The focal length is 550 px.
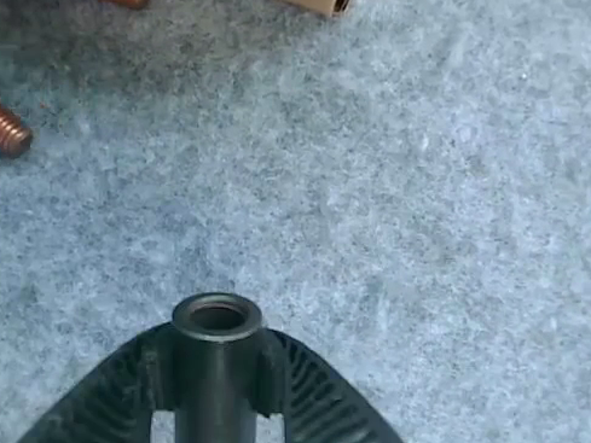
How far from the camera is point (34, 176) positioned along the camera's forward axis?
0.493 feet

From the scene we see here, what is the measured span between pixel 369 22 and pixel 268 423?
11.8cm

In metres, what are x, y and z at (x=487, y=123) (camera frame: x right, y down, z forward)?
(0.055, -0.028, 0.163)

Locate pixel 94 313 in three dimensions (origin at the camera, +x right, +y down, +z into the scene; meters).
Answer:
(-0.056, 0.026, 0.150)

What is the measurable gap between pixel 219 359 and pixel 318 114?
0.080 meters

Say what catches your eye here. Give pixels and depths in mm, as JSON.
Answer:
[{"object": "sleeve", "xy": [215, 426], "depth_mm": 114}]

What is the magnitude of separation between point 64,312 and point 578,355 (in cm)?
14.7

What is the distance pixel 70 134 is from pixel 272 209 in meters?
0.060

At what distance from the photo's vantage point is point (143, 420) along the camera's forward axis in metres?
0.095

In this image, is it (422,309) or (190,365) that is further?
(422,309)

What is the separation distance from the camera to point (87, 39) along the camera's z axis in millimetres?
154

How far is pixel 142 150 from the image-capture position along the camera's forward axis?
153mm

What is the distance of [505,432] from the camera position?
0.159 metres

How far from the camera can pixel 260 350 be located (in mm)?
115

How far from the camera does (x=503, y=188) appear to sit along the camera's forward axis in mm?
162

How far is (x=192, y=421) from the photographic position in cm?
11.4

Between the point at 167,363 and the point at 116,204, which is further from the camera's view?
the point at 116,204
